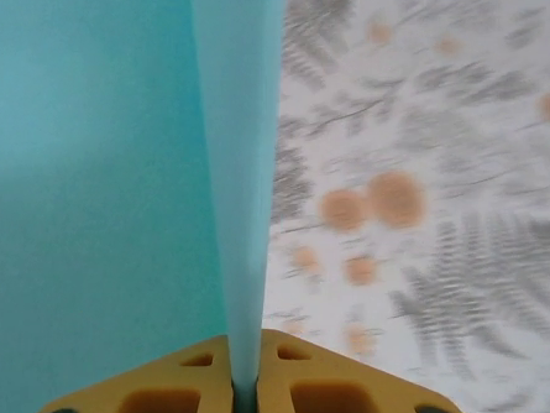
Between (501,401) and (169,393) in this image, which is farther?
(501,401)

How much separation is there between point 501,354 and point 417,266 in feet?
0.252

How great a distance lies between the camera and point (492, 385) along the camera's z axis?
323 millimetres

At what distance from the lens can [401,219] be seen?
33.5cm

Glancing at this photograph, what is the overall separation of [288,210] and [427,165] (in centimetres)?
11.2

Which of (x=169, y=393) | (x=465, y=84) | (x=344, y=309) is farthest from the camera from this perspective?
(x=465, y=84)

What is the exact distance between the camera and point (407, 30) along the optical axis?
382 mm

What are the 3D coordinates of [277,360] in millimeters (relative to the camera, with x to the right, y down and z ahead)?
(0, 24, 79)

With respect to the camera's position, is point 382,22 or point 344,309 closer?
point 344,309

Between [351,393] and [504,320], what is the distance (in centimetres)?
30.4

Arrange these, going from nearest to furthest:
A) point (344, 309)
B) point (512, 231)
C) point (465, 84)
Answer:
point (344, 309) → point (512, 231) → point (465, 84)

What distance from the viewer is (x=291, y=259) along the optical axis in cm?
30.4

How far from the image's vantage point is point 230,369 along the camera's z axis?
0.250 feet

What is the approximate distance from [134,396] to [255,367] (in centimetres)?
1.8

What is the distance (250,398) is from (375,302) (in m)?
0.250

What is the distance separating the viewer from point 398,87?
1.194ft

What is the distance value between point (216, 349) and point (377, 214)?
10.21 inches

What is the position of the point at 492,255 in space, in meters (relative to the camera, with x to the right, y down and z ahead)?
(0.149, 0.033, 0.349)

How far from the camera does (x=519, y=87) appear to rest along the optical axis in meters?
0.400

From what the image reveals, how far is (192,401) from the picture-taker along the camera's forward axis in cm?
7.2

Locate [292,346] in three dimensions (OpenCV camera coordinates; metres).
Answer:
(0.003, 0.024, 0.086)

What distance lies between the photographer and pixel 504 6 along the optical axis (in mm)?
421
